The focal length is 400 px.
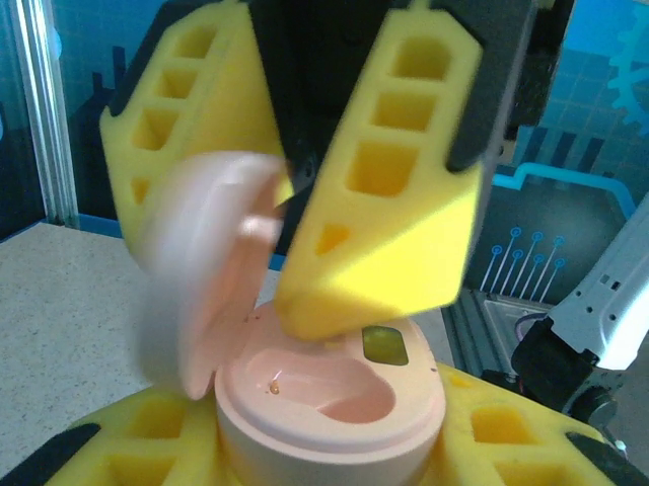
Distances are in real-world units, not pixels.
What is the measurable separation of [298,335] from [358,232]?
2.1 cm

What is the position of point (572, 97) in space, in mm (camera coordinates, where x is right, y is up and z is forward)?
(358, 209, 564)

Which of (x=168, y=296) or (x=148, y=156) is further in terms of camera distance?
(x=148, y=156)

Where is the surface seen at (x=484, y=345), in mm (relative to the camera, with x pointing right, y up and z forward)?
(234, -151, 574)

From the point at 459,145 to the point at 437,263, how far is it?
0.78 inches

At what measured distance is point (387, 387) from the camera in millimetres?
69

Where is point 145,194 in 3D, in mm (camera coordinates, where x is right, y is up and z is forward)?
(-35, 9, 76)

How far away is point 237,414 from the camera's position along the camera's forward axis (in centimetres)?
6.2

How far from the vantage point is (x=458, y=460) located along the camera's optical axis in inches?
2.35

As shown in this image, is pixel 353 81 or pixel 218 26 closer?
pixel 218 26

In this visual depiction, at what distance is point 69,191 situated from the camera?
71.8 cm

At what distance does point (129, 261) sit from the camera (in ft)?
2.04

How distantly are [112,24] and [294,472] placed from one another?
0.72 meters

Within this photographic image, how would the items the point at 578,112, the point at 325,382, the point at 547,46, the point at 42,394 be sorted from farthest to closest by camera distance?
1. the point at 578,112
2. the point at 42,394
3. the point at 547,46
4. the point at 325,382

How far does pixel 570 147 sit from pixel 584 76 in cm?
9.9

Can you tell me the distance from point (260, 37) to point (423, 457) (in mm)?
94

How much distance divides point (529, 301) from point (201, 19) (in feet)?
2.46

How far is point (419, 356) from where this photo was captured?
77 millimetres

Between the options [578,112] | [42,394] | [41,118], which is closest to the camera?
[42,394]

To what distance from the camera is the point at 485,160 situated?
0.195ft

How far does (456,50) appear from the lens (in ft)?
0.22

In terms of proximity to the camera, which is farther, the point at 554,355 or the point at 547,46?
the point at 554,355

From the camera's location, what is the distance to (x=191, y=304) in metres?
0.05
